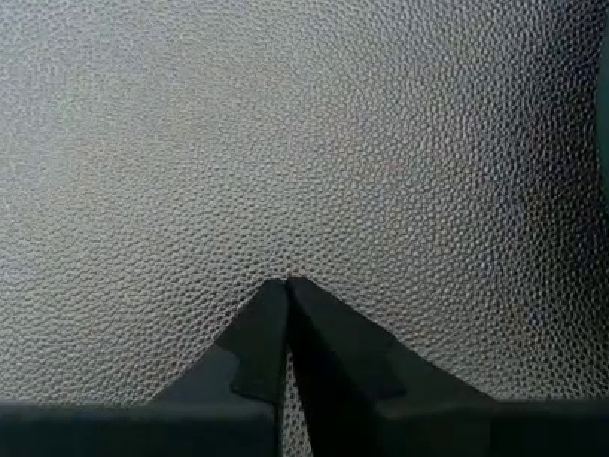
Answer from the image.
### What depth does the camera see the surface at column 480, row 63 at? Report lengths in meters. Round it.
0.11 meters

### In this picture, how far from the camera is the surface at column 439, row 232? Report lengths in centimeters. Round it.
11 centimeters

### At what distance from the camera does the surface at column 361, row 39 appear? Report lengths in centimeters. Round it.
11 centimeters

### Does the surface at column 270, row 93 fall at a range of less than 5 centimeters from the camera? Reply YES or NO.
NO

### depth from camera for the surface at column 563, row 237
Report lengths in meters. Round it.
0.11 meters

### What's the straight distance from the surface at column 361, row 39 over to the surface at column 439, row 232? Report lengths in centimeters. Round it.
5 centimeters

